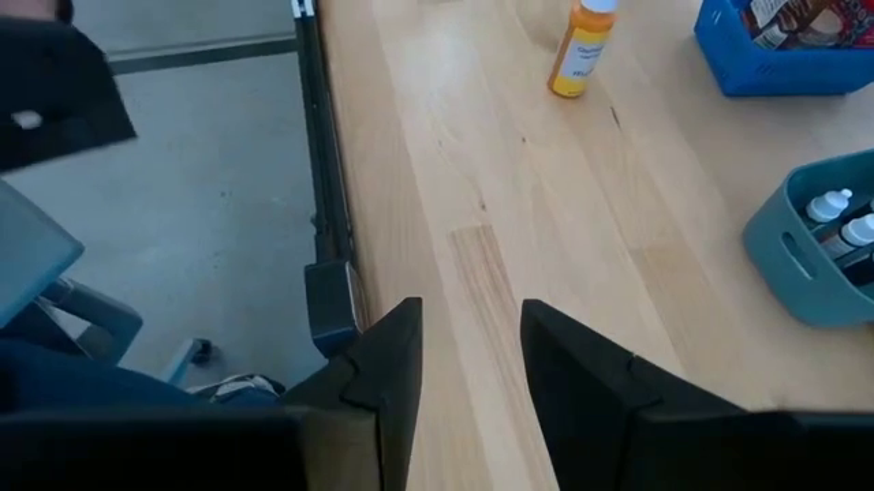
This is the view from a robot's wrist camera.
- For the fingers to point straight at the orange bottle at pixel [590, 26], how much horizontal and vertical travel is needed (millimetres)?
- right: 106 mm, up: 92 mm
- Gripper needs to go left or right to reach the small white bottle at pixel [854, 236]?
- right
- Does the white cap at pixel [826, 205] lie closer than 100 mm to the tips of the claw? Yes or no?
- no
- Along the direction of approach, how far does the orange bottle at pixel [590, 26] lie ahead of the tips (millimetres)?
- 272 mm
- Would moving the gripper 400 mm in its pointing direction leave it still before the small white bottle at pixel [854, 236]? Yes or no?
- no
